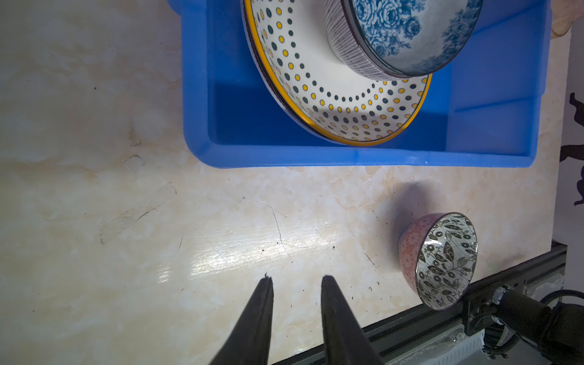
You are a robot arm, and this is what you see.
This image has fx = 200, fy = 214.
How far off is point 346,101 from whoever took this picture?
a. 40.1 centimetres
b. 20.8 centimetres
b. 20.8 centimetres

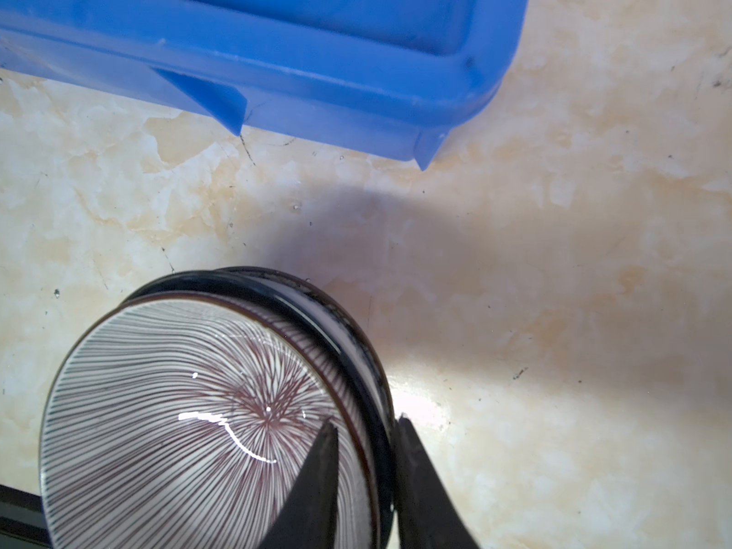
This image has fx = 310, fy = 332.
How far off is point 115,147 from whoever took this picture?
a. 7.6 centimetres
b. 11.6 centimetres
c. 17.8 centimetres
c. 17.8 centimetres

